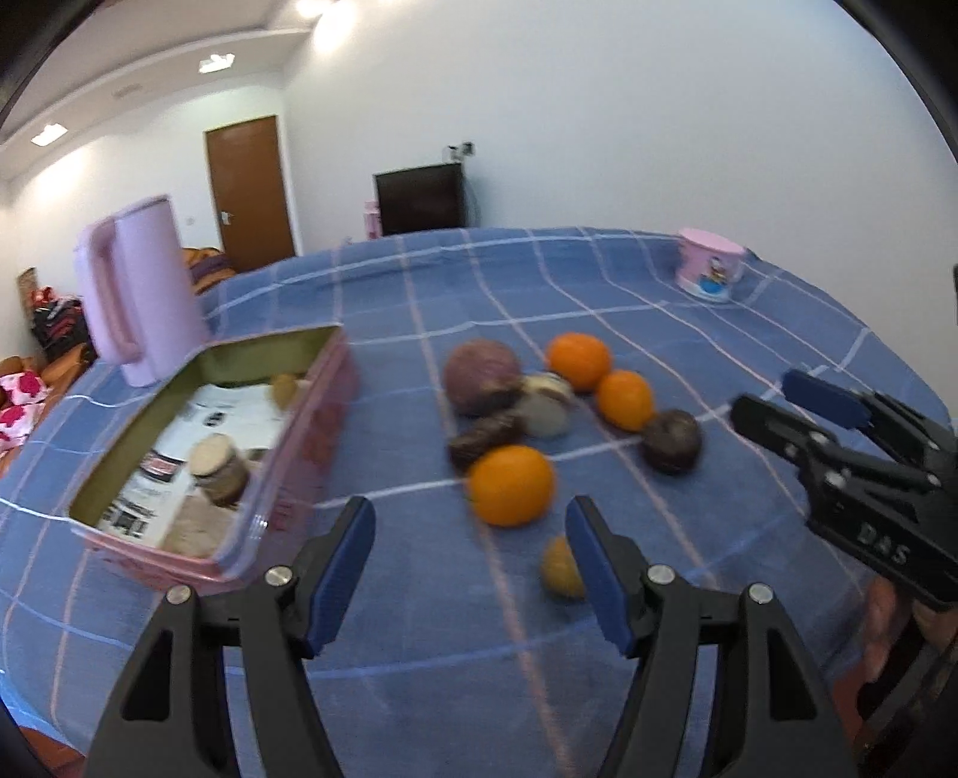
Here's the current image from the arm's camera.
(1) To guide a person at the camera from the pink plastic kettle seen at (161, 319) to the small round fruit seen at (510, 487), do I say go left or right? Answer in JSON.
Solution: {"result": "right"}
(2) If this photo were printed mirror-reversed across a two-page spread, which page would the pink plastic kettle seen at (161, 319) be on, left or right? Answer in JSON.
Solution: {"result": "right"}
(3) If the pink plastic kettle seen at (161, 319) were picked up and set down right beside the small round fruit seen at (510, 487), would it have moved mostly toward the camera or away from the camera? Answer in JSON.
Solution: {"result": "toward the camera"}
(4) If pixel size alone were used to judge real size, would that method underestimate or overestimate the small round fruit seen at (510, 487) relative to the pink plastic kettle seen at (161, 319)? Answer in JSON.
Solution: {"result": "overestimate"}
